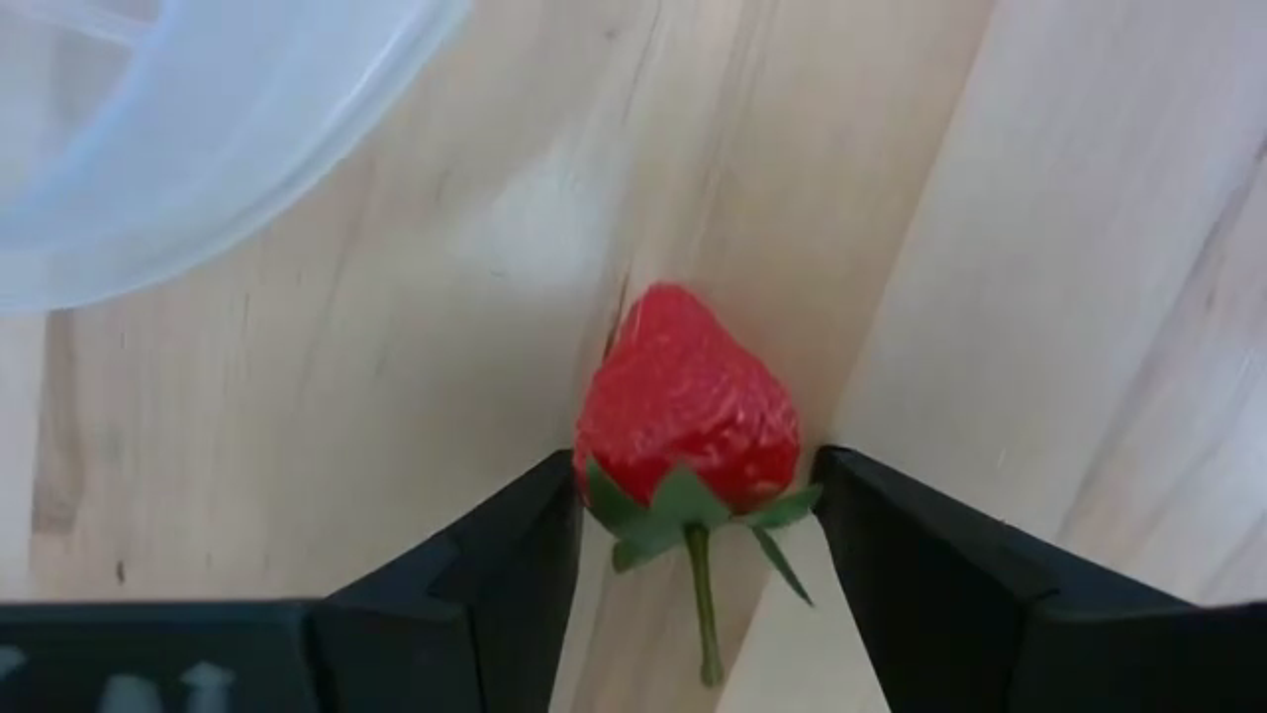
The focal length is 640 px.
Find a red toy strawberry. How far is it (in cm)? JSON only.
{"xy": [687, 428], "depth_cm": 8.6}
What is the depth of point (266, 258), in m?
0.098
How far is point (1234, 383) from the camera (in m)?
0.098
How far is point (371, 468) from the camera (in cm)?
10.6
